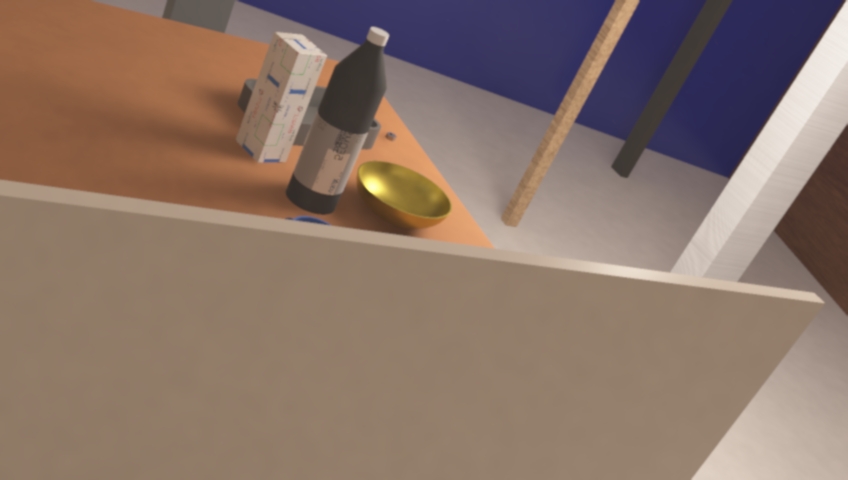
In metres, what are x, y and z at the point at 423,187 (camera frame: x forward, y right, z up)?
(1.687, -0.001, 0.096)

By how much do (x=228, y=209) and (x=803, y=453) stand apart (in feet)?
7.382

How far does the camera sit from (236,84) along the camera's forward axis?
71.76 inches

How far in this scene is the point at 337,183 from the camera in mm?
1499

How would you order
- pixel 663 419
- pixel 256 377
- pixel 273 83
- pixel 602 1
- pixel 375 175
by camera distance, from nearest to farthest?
pixel 256 377 < pixel 663 419 < pixel 273 83 < pixel 375 175 < pixel 602 1

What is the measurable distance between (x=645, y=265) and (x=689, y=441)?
8.347 feet

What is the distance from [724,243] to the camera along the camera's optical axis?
9.659 ft

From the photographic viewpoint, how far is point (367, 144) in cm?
180.9

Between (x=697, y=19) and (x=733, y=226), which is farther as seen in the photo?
(x=697, y=19)

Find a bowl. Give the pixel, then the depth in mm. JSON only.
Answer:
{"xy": [402, 195], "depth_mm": 1682}

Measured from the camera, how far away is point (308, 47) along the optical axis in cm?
152.9

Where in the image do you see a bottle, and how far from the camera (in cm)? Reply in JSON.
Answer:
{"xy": [340, 127], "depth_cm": 144.1}

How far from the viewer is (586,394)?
1047mm

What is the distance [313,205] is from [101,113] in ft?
1.231

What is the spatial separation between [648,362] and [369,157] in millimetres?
873

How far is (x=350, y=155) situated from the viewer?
1.476 m

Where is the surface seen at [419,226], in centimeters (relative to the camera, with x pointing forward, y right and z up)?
(156.5, -0.8, 2.3)

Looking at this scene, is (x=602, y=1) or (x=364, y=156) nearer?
(x=364, y=156)

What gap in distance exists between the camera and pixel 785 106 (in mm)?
2811
